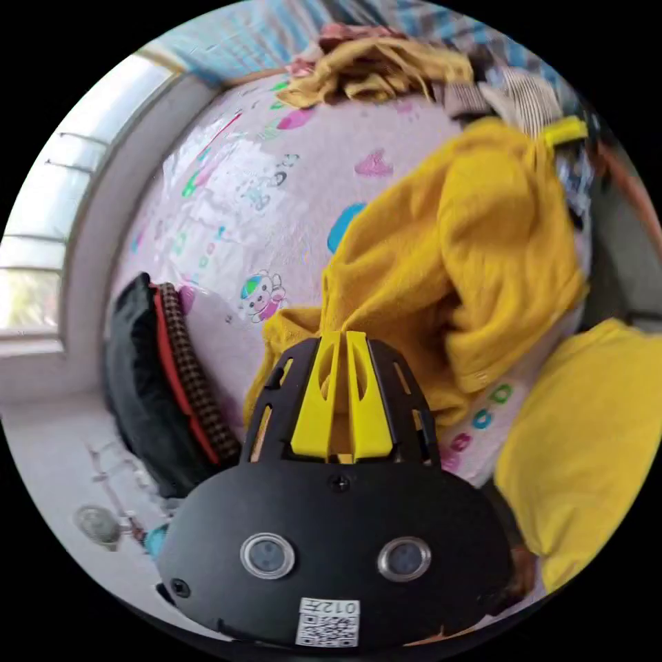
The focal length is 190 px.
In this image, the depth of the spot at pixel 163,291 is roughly 468 mm.
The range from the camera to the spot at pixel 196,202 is 516 mm.
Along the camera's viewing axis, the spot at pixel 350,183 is 354 mm out.
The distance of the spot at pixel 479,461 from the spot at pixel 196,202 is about 1151 mm.
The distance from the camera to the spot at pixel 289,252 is 400 mm.
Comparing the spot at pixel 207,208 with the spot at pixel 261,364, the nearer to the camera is the spot at pixel 261,364.
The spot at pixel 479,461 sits 290 mm from the camera.
